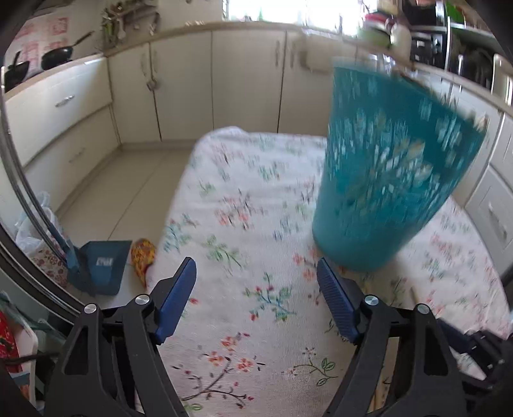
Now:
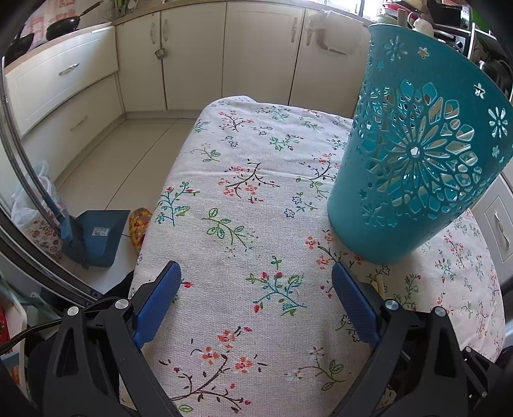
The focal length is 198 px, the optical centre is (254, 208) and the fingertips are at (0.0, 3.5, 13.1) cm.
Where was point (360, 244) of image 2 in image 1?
[342, 256]
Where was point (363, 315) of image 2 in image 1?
[342, 311]
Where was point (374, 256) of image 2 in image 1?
[356, 265]
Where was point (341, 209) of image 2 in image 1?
[322, 227]
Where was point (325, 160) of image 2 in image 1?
[309, 183]
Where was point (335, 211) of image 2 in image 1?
[317, 229]
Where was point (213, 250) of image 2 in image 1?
[213, 271]
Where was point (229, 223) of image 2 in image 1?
[225, 247]
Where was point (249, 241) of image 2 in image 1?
[243, 261]
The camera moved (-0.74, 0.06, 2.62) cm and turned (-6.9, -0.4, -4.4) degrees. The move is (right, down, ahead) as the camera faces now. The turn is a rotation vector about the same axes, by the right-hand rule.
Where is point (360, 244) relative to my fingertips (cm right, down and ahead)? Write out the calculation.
In image 1: (342, 256)
Lens distortion: too large to triangulate
Depth ≈ 13.9 cm
Right of the camera ≈ 8.4 cm
Down from the camera ≈ 2.8 cm
Offset = (right, down, depth) − fingertips = (8.4, 2.8, 13.9) − (0.0, 3.5, 13.1) = (8.4, -0.7, 0.8) cm
Between the fingers? no
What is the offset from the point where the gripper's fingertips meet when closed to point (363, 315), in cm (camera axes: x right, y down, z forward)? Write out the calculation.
In image 1: (342, 311)
Lens distortion: too large to triangulate
Depth ≈ 7.0 cm
Right of the camera ≈ 4.9 cm
Down from the camera ≈ 4.8 cm
Offset = (right, down, depth) − fingertips = (4.9, 4.8, 7.0) − (0.0, 3.5, 13.1) = (4.9, 1.3, -6.1) cm
Between the fingers? no
